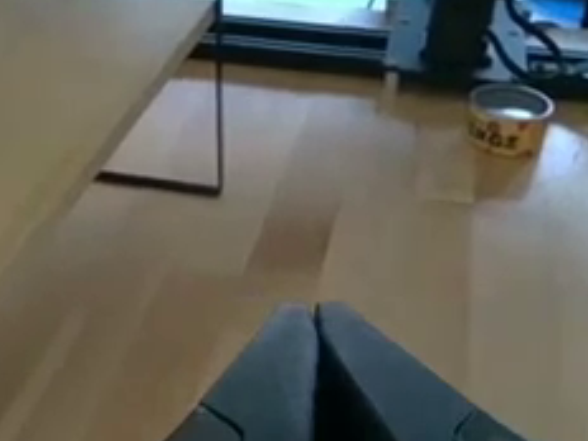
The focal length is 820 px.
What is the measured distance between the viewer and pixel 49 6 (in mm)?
502

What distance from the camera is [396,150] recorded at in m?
0.665

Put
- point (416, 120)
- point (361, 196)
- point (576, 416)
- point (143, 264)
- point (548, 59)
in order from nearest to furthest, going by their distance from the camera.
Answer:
point (576, 416)
point (143, 264)
point (361, 196)
point (416, 120)
point (548, 59)

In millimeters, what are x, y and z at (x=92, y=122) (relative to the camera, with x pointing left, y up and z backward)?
(96, 46, -383)

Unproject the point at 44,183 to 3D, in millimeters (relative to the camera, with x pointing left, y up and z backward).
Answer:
(106, 16, -340)

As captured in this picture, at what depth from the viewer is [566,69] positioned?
751 millimetres

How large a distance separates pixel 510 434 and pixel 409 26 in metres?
0.768

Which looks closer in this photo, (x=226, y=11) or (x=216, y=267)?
(x=216, y=267)

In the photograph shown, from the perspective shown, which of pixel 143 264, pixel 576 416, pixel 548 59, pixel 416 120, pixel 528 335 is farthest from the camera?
pixel 548 59

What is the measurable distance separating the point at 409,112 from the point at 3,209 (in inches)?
18.07

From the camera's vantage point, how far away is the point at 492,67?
756mm

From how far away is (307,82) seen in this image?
75.9 centimetres

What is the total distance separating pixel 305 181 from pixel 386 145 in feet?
0.291

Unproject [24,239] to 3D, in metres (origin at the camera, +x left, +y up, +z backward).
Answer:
(0.104, -0.007, -0.308)

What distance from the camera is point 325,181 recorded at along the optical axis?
626 mm

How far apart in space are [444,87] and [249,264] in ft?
1.022

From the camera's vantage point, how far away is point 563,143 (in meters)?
0.682

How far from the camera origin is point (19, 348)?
1.535 ft

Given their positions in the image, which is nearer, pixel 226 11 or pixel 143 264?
pixel 143 264

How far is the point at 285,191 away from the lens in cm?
61.1

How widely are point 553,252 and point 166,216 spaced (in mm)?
265

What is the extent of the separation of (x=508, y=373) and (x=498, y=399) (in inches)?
0.86

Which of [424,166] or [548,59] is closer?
[424,166]
